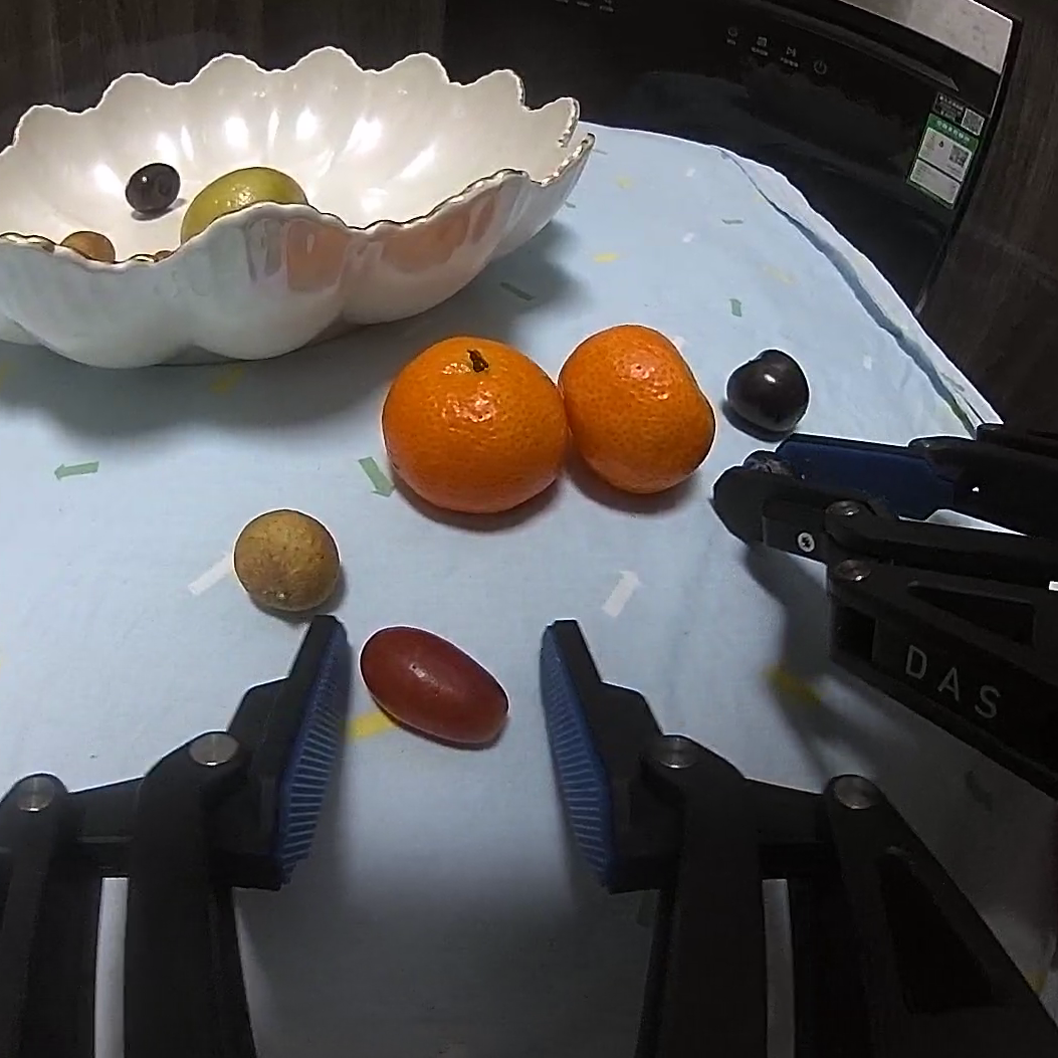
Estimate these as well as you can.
Length of the red oblong fruit seen at x=434, y=683?
A) 3.2 cm
B) 1.8 cm
-> A
When you look at this photo, can you tell me which of the two, the white scalloped bowl seen at x=412, y=269 or the brown longan seen at x=286, y=561, is positioned farther away from the camera that took it?
A) the white scalloped bowl
B) the brown longan
-> A
How far away from the viewer does the dark cherry seen at x=153, y=186 sit?
A) 25.1 cm
B) 52.2 cm
C) 108.4 cm
D) 225.1 cm
-> A
